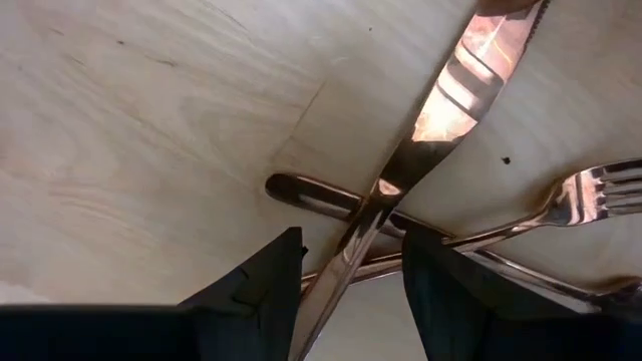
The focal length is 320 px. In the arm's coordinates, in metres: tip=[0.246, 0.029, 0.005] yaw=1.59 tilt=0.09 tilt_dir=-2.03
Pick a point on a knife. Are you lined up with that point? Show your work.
Knife: at (451, 90)
Going straight down, the gripper lands at: (353, 223)
Gap right in the picture: about 0.031 m
Gap up in the picture: about 0.047 m
Picture right, in the arm's axes = (cos(yaw), sin(yaw)) = (cos(1.59), sin(1.59)) = (-0.019, 1.000)
Picture up, in the arm's axes = (-sin(yaw), cos(yaw)) = (-1.000, -0.019)
Move = gap right * picture right + gap up * picture up = 0.031 * (-0.019, 1.000) + 0.047 * (-1.000, -0.019) = (-0.048, 0.030) m
New position = tip + move = (0.246, 0.029) + (-0.048, 0.030) = (0.198, 0.059) m
Length of the move = sqrt((-0.048)^2 + 0.030^2) = 0.057 m
Lined up (within 0.02 m)? 0.057 >= 0.02, so no
